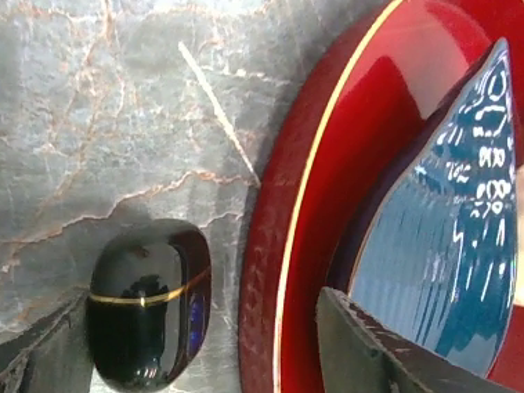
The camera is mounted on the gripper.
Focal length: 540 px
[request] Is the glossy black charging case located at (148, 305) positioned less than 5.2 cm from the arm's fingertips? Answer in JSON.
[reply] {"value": true}
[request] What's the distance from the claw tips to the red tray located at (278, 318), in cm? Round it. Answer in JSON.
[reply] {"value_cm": 4}
